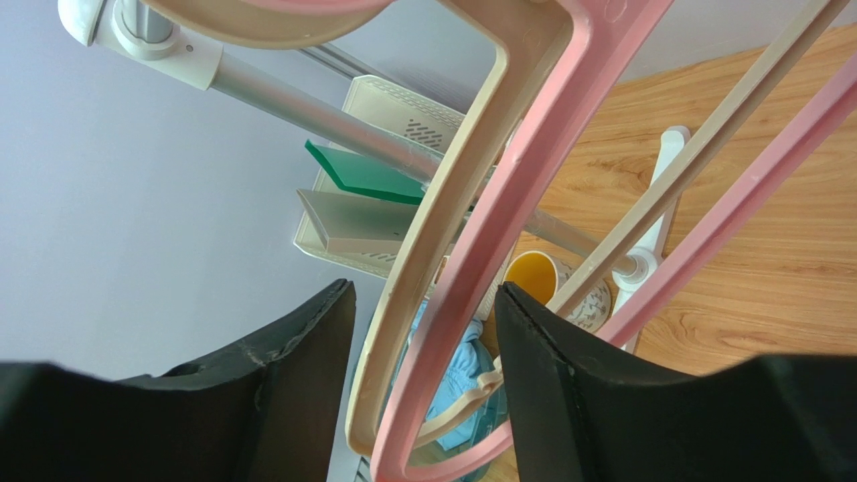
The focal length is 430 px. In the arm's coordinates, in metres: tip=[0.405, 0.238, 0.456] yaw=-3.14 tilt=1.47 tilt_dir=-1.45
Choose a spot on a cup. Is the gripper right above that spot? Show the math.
Cup: at (539, 272)
Spot straight below the gripper: (421, 289)
Error right in the image ≈ -0.188 m (as if seen from straight overhead; perspective puts the point's pixel right of the landing spot)
Error up in the image ≈ 0.181 m
Image right, in the arm's axes = (cos(yaw), sin(yaw)) = (cos(-3.14), sin(-3.14)) = (-1.000, -0.002)
Image up, in the arm's axes = (-sin(yaw), cos(yaw)) = (0.002, -1.000)
Move = error right * image right + error up * image up = -0.188 * (-1.000, -0.002) + 0.181 * (0.002, -1.000) = (0.188, -0.181) m
Goal = tip + move = (0.405, 0.238) + (0.188, -0.181) = (0.593, 0.057) m
Distance to move = sqrt(0.188^2 + (-0.181)^2) = 0.261 m
Lined up (within 0.02 m)? 0.261 >= 0.02, so no
